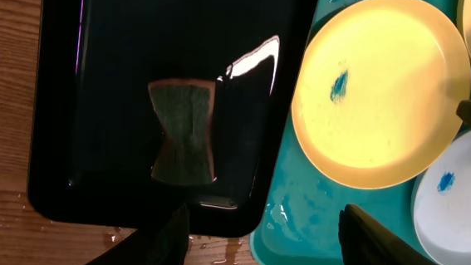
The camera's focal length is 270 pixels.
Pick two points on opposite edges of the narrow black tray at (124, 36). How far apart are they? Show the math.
Real size ≈ 19.0 cm
Opposite edges: (37, 85), (289, 105)
Size in the image = √((289 − 37)² + (105 − 85)²) = 253 px
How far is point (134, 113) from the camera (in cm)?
24.2
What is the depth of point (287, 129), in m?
0.270
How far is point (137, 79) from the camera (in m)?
0.235
